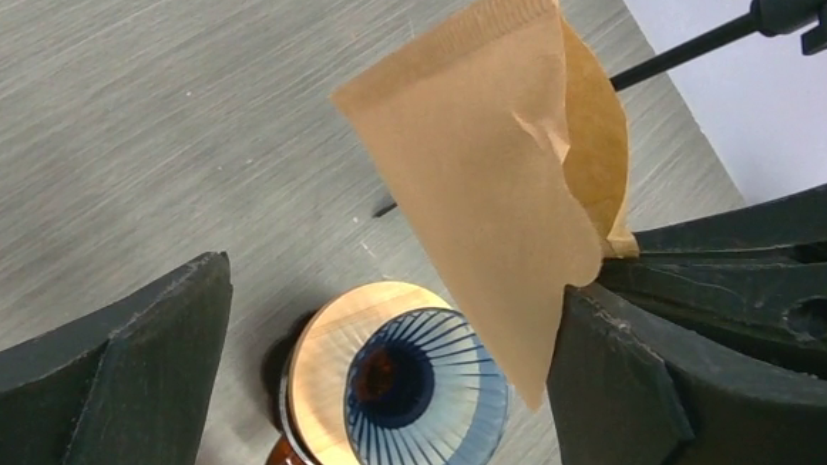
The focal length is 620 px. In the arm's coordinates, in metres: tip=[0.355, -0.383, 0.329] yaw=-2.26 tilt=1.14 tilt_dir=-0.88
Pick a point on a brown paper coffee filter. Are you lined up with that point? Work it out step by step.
Brown paper coffee filter: pixel (454, 107)
Going straight down, the gripper lands at: (211, 315)
Gap right in the image ≈ 0.005 m
Gap up in the image ≈ 0.031 m
Image right, in the arm's axes = (cos(yaw), sin(yaw)) = (cos(-2.26), sin(-2.26)) = (-0.636, -0.772)
Image up, in the arm's axes = (-sin(yaw), cos(yaw)) = (0.772, -0.636)
Move = gap right · image right + gap up · image up = 0.005 · (-0.636, -0.772) + 0.031 · (0.772, -0.636) = (0.021, -0.024) m
Goal = tip + move = (0.355, -0.383) + (0.021, -0.024) = (0.376, -0.407) m
Length of the move = √(0.021² + (-0.024)²) = 0.032 m
Lined up (within 0.02 m)? 0.032 ≥ 0.02, so no
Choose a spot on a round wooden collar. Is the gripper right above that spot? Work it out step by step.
Round wooden collar: pixel (350, 319)
Going straight down, the gripper lands at: (211, 315)
Gap right in the image ≈ 0.068 m
Gap up in the image ≈ -0.004 m
Image right, in the arm's axes = (cos(yaw), sin(yaw)) = (cos(-2.26), sin(-2.26)) = (-0.636, -0.772)
Image up, in the arm's axes = (-sin(yaw), cos(yaw)) = (0.772, -0.636)
Move = gap right · image right + gap up · image up = 0.068 · (-0.636, -0.772) + (-0.004) · (0.772, -0.636) = (-0.046, -0.050) m
Goal = tip + move = (0.355, -0.383) + (-0.046, -0.050) = (0.309, -0.433) m
Length of the move = √((-0.046)² + (-0.050)²) = 0.068 m
Lined up (within 0.02 m)? 0.068 ≥ 0.02, so no
